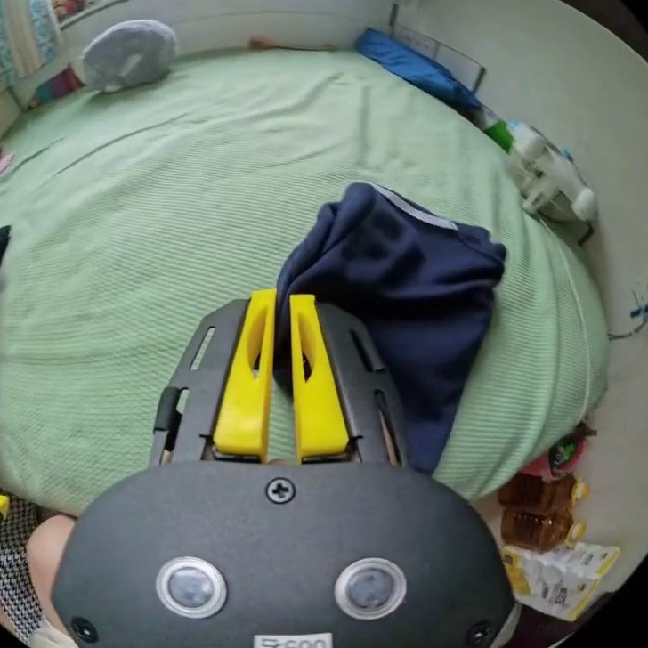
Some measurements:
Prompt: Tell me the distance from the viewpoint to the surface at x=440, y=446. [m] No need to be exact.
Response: 0.23 m

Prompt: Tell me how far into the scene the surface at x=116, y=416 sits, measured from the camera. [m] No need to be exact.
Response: 0.19 m

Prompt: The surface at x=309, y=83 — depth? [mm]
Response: 487 mm

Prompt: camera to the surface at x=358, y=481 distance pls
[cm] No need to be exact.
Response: 5 cm

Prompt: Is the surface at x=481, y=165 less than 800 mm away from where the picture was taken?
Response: Yes

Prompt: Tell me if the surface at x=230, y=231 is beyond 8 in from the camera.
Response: Yes

